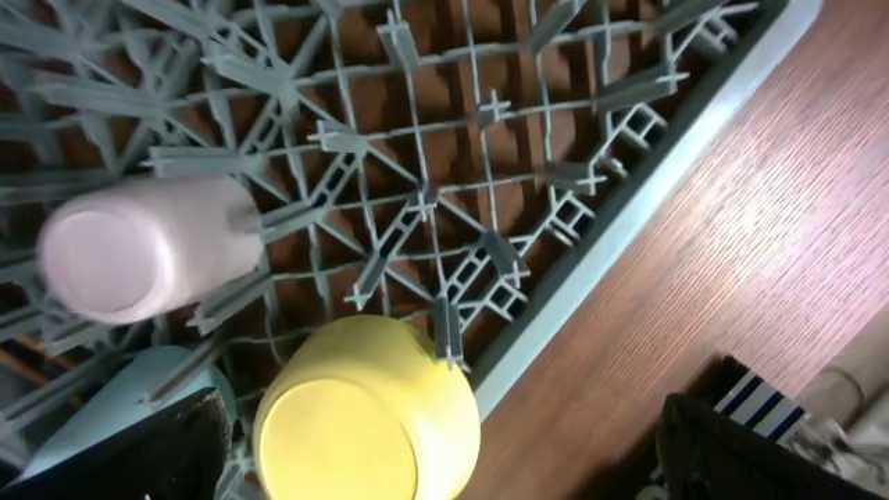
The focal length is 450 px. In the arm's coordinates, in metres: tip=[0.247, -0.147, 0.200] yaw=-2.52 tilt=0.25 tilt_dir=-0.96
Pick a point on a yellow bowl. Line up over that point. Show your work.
Yellow bowl: at (368, 425)
Going straight down, the gripper lands at: (441, 249)
Offset right in the image ≈ -0.032 m
Offset up in the image ≈ -0.064 m
Image right, in the arm's axes = (cos(yaw), sin(yaw)) = (cos(-2.52), sin(-2.52)) = (-0.813, -0.582)
Image up, in the arm's axes = (-sin(yaw), cos(yaw)) = (0.582, -0.813)
Move = offset right × image right + offset up × image up = -0.032 × (-0.813, -0.582) + (-0.064) × (0.582, -0.813) = (-0.011, 0.071) m
New position = tip + move = (0.247, -0.147) + (-0.011, 0.071) = (0.236, -0.076) m
Length of the move = √((-0.011)² + 0.071²) = 0.072 m
Lined up before the move (within 0.02 m)? 0.072 ≥ 0.02, so no
